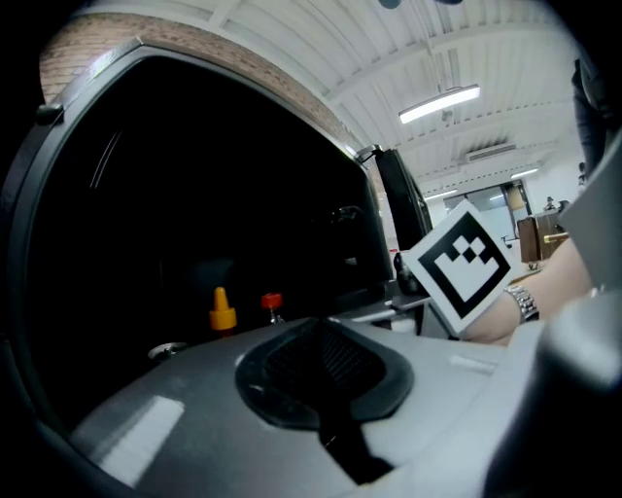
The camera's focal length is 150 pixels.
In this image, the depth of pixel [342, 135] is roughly 129.0 cm.
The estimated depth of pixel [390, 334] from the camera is 6.8 cm.
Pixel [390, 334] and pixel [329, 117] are 172.0 cm apart.
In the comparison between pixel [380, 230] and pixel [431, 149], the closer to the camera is pixel [380, 230].
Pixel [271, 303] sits 18.5 cm from the camera.
